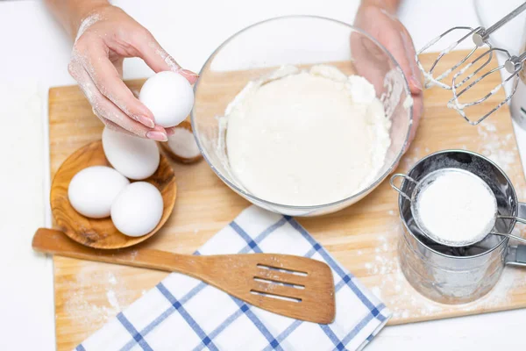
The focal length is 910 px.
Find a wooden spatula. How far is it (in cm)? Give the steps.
Position in the image: (227, 273)
Endpoints: (35, 239), (332, 294)
Size in the image = √((332 − 35)² + (294 − 239)²) = 302 px
Real size ≈ 29.0 cm
Depth = focal length × real size ÷ size in the image = 910 × 29.0 ÷ 302 = 87.4 cm
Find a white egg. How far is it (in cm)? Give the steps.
Position in the image: (95, 190)
Endpoints: (72, 205), (120, 174)
Size in the image = √((120 − 72)² + (205 − 174)²) = 57 px
Real size ≈ 5.5 cm
Depth = focal length × real size ÷ size in the image = 910 × 5.5 ÷ 57 = 87.8 cm
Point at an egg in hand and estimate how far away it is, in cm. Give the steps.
Position in the image: (167, 97)
Endpoints: (155, 75), (180, 122)
Size in the image = √((180 − 155)² + (122 − 75)²) = 53 px
Real size ≈ 4.7 cm
Depth = focal length × real size ÷ size in the image = 910 × 4.7 ÷ 53 = 80.7 cm
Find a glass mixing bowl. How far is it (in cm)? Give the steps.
Position in the image: (303, 54)
Endpoints: (196, 96), (405, 79)
Size in the image = √((405 − 196)² + (96 − 79)²) = 210 px
Real size ≈ 21.7 cm
Depth = focal length × real size ÷ size in the image = 910 × 21.7 ÷ 210 = 94.0 cm
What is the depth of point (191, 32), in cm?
104.6
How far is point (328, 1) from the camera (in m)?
1.06
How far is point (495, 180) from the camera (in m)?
0.83
